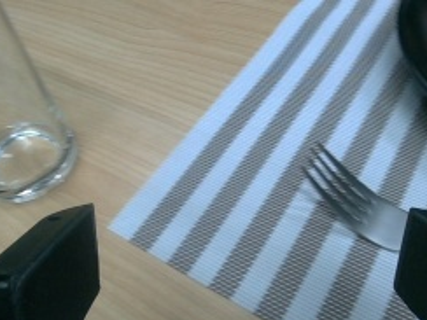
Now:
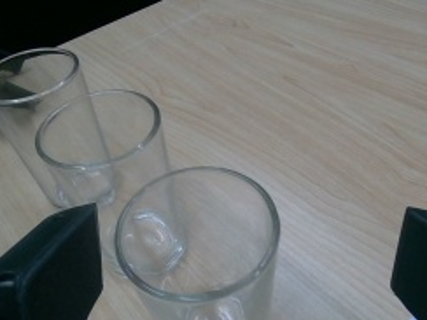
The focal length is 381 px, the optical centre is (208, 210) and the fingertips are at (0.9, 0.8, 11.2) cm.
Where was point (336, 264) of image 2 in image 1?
[146, 80]
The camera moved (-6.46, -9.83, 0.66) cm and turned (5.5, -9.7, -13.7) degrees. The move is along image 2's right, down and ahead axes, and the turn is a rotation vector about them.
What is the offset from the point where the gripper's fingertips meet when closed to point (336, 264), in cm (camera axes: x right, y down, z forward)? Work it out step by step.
Same point in image 1: (146, 80)
Lens distortion: small
With the camera's turn undone = (146, 80) rotated by (-5.5, 9.7, 13.7) degrees = (238, 117)
Disparity in y = 117 − 264 = -147 px
Pixels from centre = 117 − 210 = -93 px
Depth = (focal length × move down − pixels from centre × move ahead) ÷ disparity = (381 × (-9.83) − (-93) × 0.66) ÷ (-147) = (-3745.23 − (-61.38)) ÷ (-147) = -3683.85 ÷ (-147) = 25.1 cm
Right of the camera = (x − centre x) × depth ÷ focal length = (336 − 208) × 25.1 ÷ 381 = 8.4 cm
Down from the camera = (y − centre y) × depth ÷ focal length = (264 − 210) × 25.1 ÷ 381 = 3.6 cm
From the fingertips = (right, down, depth) − fingertips = (8.4, 3.6, 25.1) − (0.9, 0.8, 11.2) = (7.5, 2.8, 13.9) cm
Between the fingers? no
